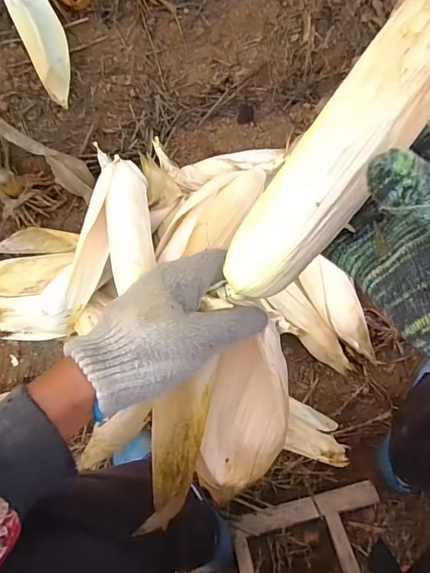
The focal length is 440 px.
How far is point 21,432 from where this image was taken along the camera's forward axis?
0.231 meters

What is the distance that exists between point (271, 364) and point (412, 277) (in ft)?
0.383

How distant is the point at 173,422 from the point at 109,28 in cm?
78.3

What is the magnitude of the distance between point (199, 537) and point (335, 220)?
44.5 cm

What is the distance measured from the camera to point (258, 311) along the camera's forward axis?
11.96 inches

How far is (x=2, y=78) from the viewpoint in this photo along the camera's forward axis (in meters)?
0.813

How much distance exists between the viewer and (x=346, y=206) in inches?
9.60

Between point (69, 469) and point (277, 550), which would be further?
point (277, 550)

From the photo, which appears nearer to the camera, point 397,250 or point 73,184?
point 397,250

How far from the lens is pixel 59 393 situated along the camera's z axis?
248 mm

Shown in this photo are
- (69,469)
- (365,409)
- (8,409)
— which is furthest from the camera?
(365,409)

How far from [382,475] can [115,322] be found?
1.894 ft

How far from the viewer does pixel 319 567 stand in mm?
613

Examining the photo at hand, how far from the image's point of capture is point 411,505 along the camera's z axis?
0.650 meters

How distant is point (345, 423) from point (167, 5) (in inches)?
31.51

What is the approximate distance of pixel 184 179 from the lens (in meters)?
0.732

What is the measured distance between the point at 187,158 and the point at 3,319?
413mm

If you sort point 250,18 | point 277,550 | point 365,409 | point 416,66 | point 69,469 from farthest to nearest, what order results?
point 250,18 → point 365,409 → point 277,550 → point 69,469 → point 416,66

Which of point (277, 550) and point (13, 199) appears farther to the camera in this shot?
point (13, 199)

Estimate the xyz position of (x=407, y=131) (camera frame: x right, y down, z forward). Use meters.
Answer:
(0.096, -0.077, 0.221)

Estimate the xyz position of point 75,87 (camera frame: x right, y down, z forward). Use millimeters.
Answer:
(-259, -370, 814)

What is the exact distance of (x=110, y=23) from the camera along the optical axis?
83.0 cm

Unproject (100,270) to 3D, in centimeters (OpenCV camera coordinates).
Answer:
(-16.8, -2.4, 64.3)
